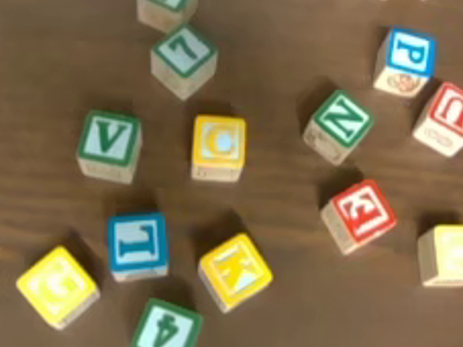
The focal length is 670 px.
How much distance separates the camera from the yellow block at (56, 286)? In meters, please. Around 0.343 m
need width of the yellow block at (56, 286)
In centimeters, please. Around 3.0 cm
